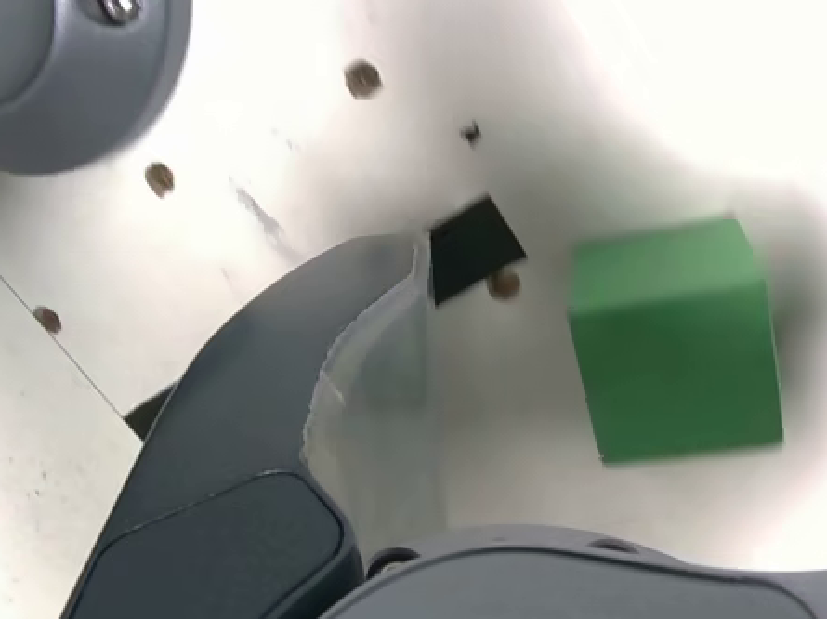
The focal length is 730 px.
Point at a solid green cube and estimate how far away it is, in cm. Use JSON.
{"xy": [671, 326], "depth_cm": 14.7}
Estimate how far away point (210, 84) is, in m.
0.187
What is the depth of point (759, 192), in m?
0.170
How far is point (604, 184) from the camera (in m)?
0.177
